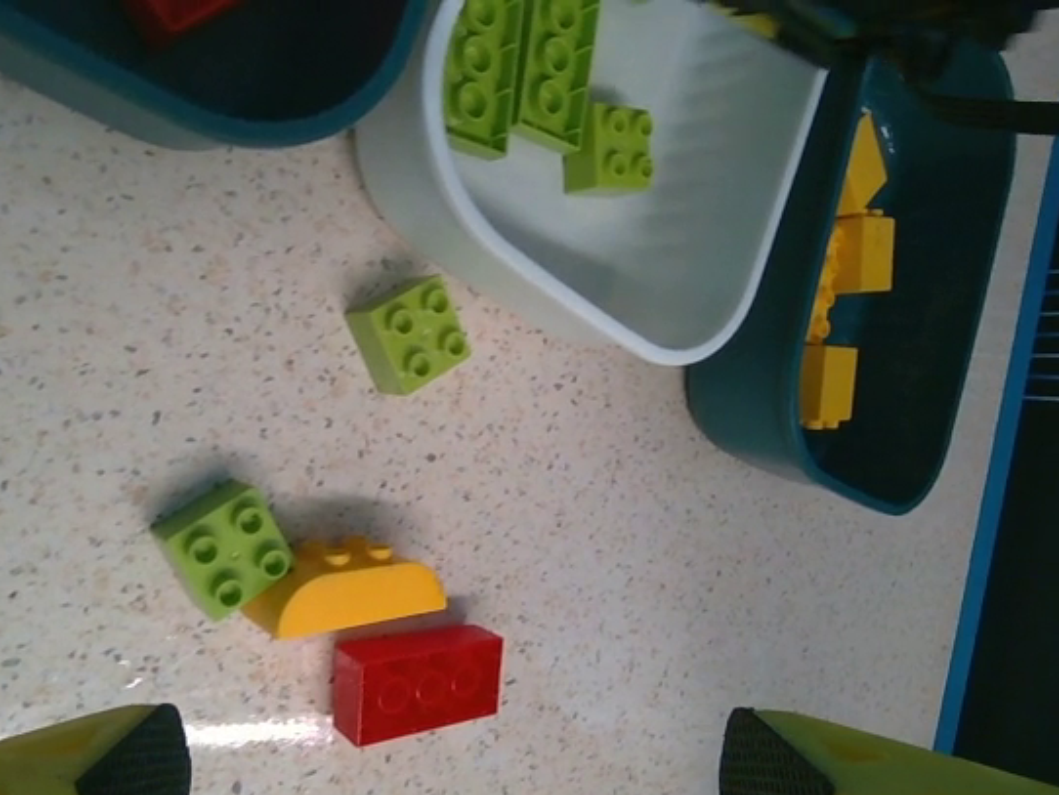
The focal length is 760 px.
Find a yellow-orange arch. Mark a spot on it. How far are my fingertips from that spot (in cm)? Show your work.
Where the fingertips would meet: pixel (453, 747), depth ≈ 9.3 cm
Yellow-orange arch: pixel (348, 590), depth ≈ 24.4 cm
Ahead = object depth - fingertip depth = 24.4 - 9.3 = 15.1 cm
Right of the fingertips ≈ -3.2 cm
Down from the fingertips ≈ 0.5 cm
Distance = √(ahead² + right² + down²) = √(15.1² + (-3.2)² + 0.5²) = 15.4 cm
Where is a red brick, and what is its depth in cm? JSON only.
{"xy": [417, 684], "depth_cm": 27.7}
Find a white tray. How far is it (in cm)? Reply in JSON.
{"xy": [678, 237], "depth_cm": 31.8}
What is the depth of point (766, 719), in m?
0.083
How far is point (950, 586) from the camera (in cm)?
59.6
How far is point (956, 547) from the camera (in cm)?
59.2
